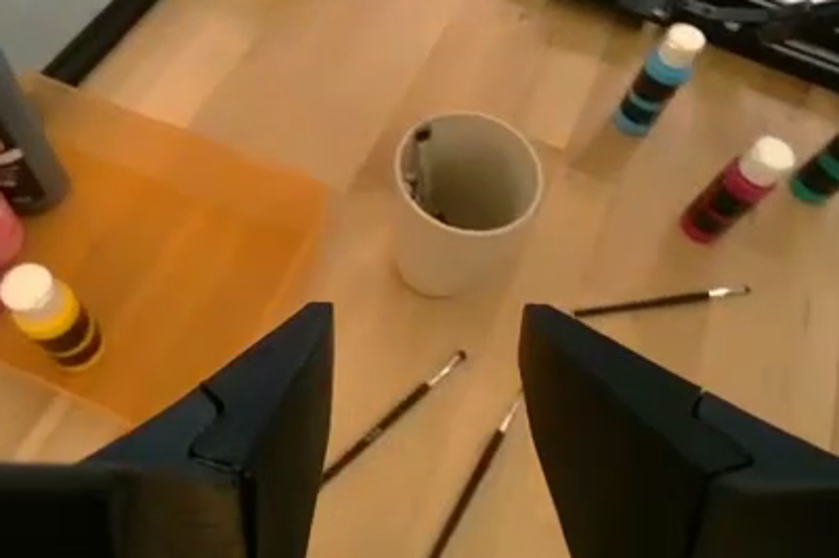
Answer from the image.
the cup at (466, 202) L/R: right
